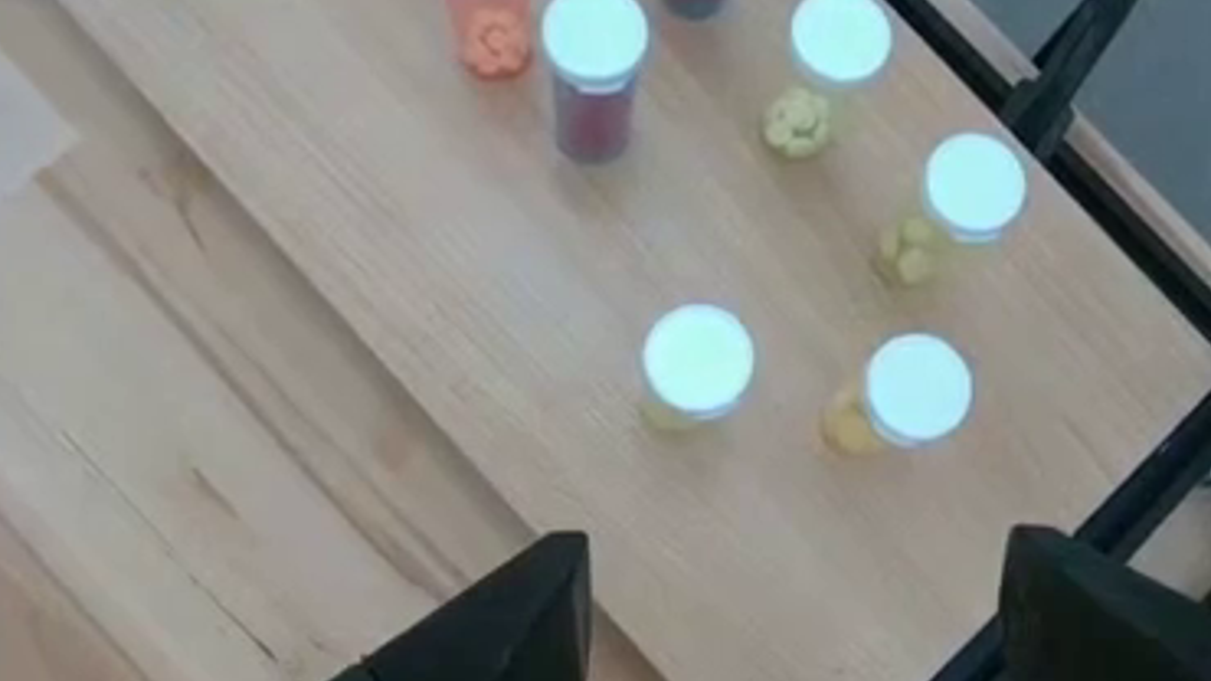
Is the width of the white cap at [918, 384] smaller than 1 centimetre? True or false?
false
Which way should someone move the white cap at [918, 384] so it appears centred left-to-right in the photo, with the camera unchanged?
left
